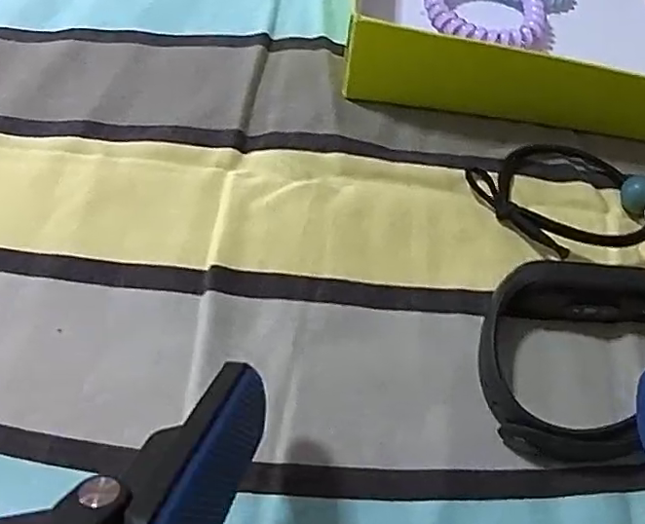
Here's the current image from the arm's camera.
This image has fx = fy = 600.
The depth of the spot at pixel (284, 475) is 13.6 centimetres.
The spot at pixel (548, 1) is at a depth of 23.2 centimetres.
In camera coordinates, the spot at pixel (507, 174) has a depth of 18.2 centimetres.
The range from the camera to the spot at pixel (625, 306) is 15.2 centimetres.
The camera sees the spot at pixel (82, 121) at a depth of 19.2 centimetres.
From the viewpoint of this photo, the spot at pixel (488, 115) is 19.9 centimetres away.
